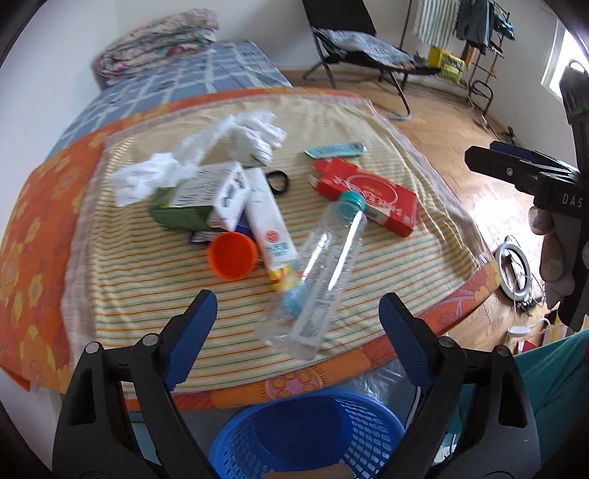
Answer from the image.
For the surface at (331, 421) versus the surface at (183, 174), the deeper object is the surface at (331, 421).
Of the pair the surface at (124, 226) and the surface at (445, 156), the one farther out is the surface at (445, 156).
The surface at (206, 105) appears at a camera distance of 41.1 cm.
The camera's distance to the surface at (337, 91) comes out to 56.8 cm.
